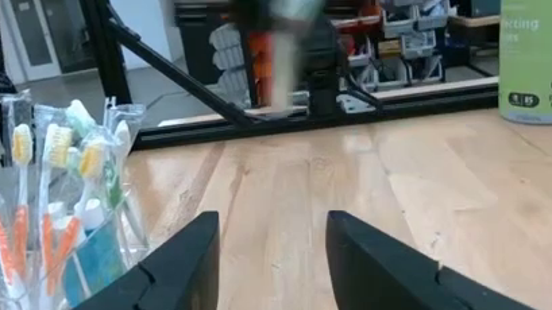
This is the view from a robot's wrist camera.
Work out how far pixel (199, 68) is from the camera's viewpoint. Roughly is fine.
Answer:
322 cm
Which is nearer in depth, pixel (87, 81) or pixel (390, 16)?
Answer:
pixel (390, 16)
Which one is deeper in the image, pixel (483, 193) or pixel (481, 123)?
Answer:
pixel (481, 123)
